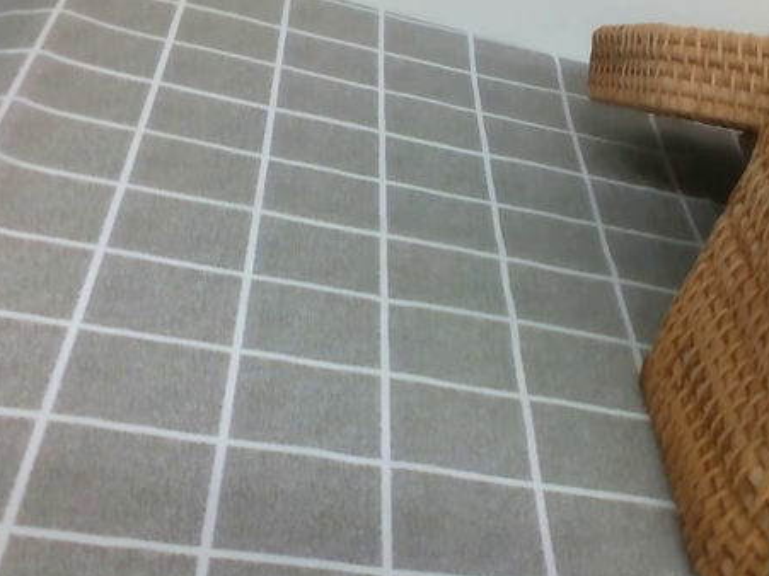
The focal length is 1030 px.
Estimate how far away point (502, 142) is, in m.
0.60
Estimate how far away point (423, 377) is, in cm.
41.8
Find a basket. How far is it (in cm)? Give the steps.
Position in the image: (716, 77)
Opposite edges: (720, 125), (725, 31)
Size in pixels = sqrt((725 - 720)^2 + (125 - 31)^2) = 94 px
True size ≈ 4.6 cm
Depth = focal length * true size / size in pixels = 1030 * 4.6 / 94 = 50.4 cm
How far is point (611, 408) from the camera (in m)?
0.45
